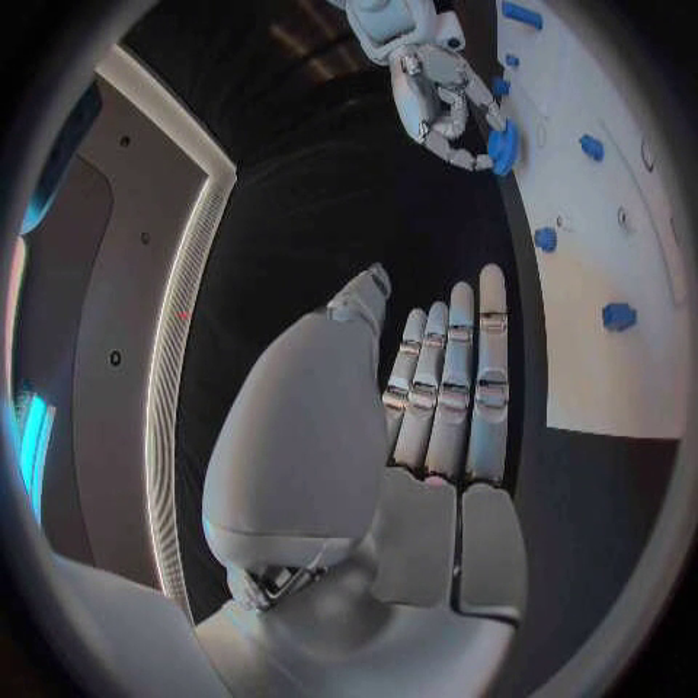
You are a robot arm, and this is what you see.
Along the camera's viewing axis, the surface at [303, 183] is 99.6cm out.
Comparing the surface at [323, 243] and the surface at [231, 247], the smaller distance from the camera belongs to the surface at [323, 243].
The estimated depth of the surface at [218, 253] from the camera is 119.6cm.
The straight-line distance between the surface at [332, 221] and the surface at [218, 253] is 96.2cm.
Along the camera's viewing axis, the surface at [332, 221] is 83.2cm out.
